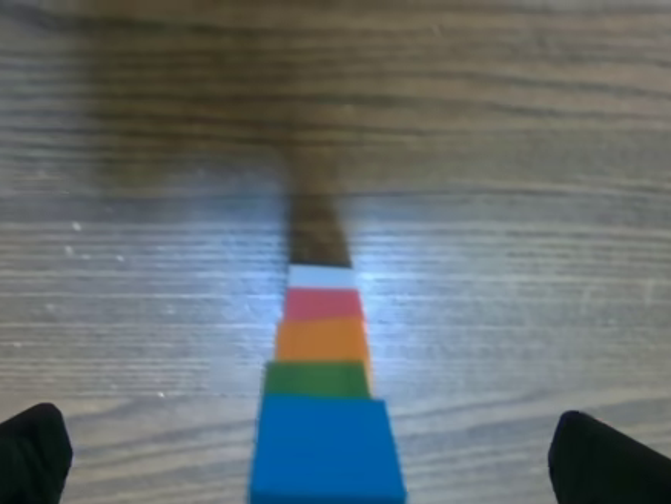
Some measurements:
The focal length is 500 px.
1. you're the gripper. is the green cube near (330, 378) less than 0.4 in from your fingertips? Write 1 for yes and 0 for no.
0
